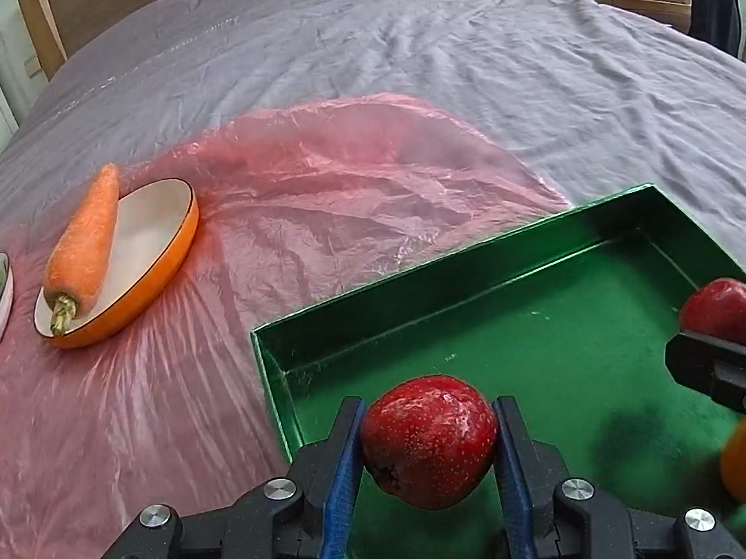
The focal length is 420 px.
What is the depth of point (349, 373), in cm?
18.3
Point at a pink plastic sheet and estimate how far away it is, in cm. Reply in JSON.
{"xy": [79, 467], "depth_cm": 16.0}
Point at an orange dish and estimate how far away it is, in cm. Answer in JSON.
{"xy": [160, 215], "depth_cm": 28.4}
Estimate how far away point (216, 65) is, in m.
0.541
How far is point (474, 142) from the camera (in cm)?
26.3
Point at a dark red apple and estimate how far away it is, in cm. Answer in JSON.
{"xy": [428, 433], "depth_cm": 9.4}
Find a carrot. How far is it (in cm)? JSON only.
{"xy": [76, 271], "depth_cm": 21.9}
